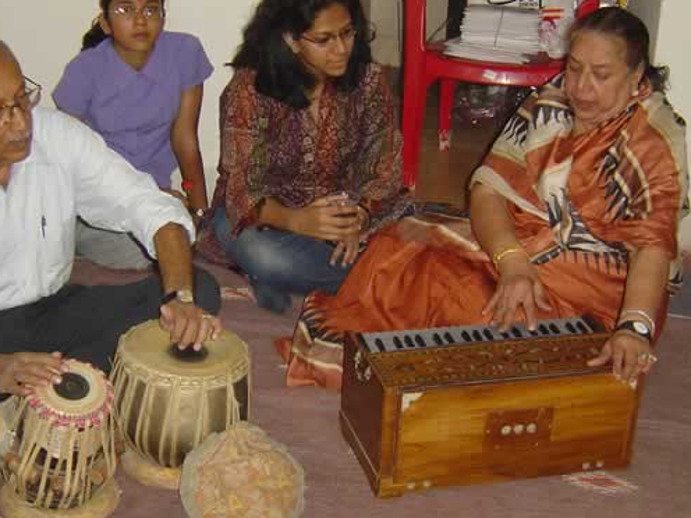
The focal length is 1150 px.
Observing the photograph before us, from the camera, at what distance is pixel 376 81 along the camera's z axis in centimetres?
407

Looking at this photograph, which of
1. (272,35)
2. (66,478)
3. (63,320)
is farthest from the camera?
(272,35)

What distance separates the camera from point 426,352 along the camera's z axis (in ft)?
10.2

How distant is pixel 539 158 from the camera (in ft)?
11.9

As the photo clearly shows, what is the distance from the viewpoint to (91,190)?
3315 millimetres

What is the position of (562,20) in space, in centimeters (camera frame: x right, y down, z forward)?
(99, -110, 536)

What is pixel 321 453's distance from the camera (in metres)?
3.31

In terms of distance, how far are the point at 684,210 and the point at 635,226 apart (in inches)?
10.5

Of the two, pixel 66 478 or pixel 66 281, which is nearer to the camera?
pixel 66 478

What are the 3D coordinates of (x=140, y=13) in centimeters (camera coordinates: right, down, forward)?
(-76, -91, 427)

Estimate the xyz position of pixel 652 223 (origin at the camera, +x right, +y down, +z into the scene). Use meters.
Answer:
(0.90, -0.10, 3.43)

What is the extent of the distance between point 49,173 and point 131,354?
61 centimetres

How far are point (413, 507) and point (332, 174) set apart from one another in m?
1.47

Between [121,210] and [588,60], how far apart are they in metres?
1.43

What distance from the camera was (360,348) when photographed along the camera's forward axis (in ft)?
10.3

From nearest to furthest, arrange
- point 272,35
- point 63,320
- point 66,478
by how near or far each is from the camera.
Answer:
1. point 66,478
2. point 63,320
3. point 272,35

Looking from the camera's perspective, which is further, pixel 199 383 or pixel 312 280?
pixel 312 280

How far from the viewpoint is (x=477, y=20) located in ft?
17.4

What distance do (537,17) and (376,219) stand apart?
1673 millimetres

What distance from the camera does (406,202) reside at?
4.16 m

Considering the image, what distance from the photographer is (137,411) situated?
2.94m

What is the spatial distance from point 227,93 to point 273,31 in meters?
0.30

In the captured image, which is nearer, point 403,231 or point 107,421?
point 107,421
